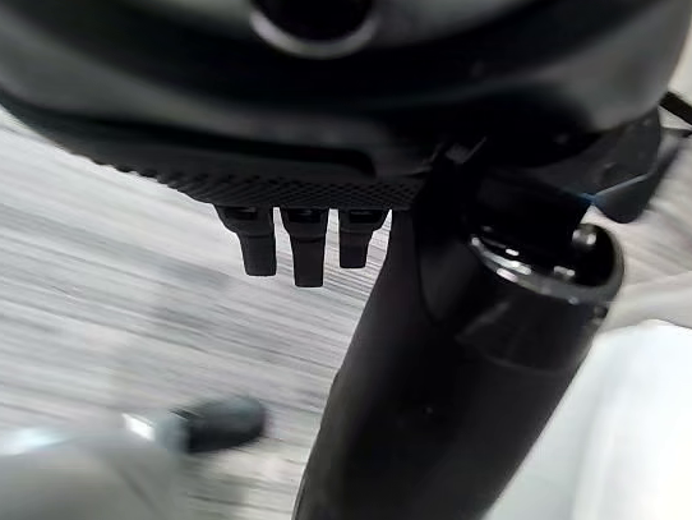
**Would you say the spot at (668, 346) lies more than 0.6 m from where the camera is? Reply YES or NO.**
NO.

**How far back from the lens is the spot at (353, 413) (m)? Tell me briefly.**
0.085 m from the camera.

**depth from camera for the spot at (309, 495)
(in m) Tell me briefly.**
Estimated at 0.102 m.

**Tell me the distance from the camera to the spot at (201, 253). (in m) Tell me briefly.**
Roughly 0.575 m from the viewpoint.

